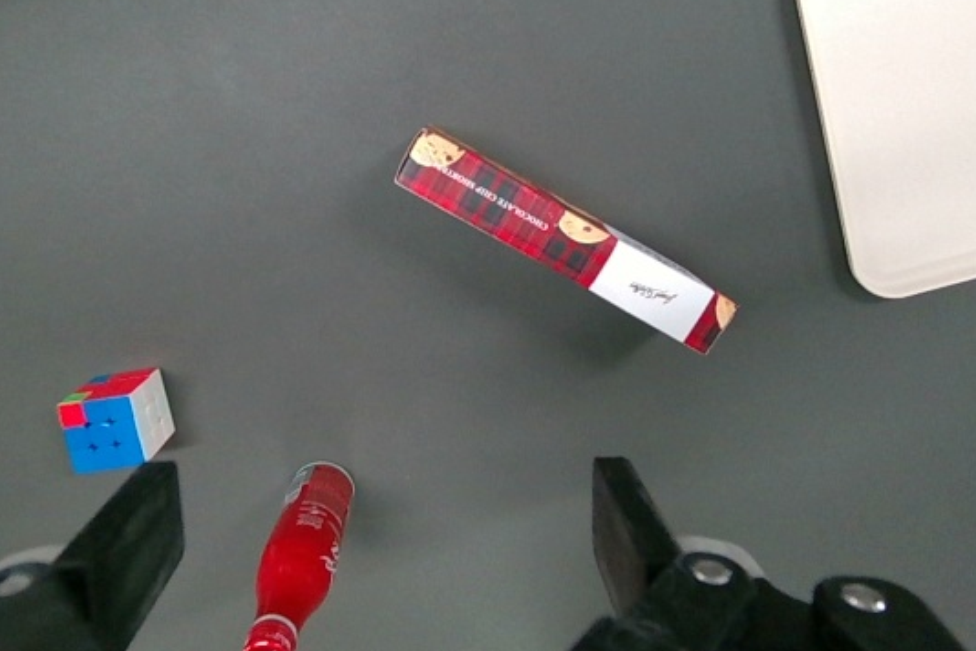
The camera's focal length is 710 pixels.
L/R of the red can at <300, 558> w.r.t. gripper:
Left
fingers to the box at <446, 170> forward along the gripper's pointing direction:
11.5 in
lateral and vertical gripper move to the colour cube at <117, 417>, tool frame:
8.5 in left / 5.4 in down
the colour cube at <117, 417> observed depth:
20.3 in
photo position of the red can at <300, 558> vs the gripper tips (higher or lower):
Lower
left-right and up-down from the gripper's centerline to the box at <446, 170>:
0.9 in right / 1.7 in up
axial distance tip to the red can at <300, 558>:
10.3 in
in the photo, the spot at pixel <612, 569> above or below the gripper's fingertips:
Below
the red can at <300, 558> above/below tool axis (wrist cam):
7.9 in down
